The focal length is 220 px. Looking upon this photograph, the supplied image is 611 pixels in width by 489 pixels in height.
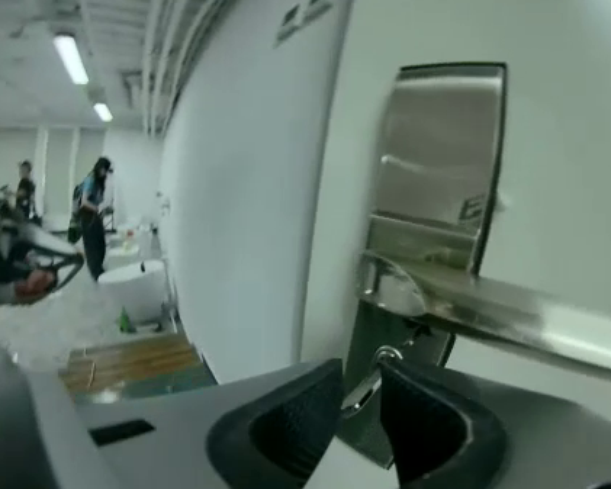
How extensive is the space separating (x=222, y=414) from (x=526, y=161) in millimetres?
184

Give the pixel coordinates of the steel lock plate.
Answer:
(439, 161)

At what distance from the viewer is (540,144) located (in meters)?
0.076

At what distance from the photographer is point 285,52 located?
52.5 cm

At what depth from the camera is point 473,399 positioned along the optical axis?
0.049 m

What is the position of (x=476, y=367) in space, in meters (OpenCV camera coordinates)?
(0.110, 0.083, 0.105)

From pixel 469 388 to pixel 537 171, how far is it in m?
0.124

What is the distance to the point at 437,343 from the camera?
0.121 metres

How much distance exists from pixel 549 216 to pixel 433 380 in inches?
4.46

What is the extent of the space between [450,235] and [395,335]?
8.2cm

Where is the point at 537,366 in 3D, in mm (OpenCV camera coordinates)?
(137, 76, 76)

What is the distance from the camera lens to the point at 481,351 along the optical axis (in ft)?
0.338

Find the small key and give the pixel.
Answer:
(363,391)

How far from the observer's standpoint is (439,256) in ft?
0.395

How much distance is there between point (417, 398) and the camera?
65mm

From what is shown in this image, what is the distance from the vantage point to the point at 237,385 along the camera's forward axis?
0.243 feet
